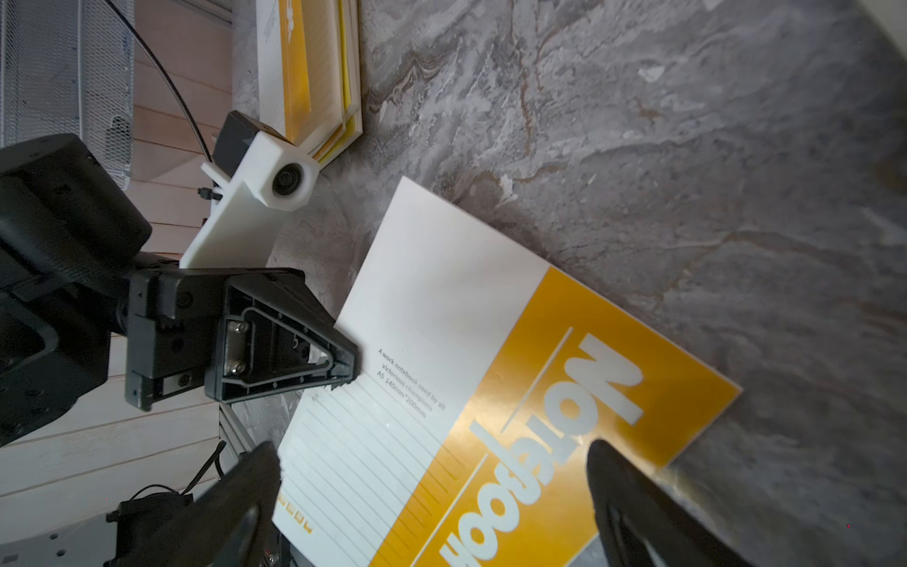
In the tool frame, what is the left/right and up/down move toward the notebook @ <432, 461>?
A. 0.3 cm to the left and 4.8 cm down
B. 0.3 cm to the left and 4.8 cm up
A.

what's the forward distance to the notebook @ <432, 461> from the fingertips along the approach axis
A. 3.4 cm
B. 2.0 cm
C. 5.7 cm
A.

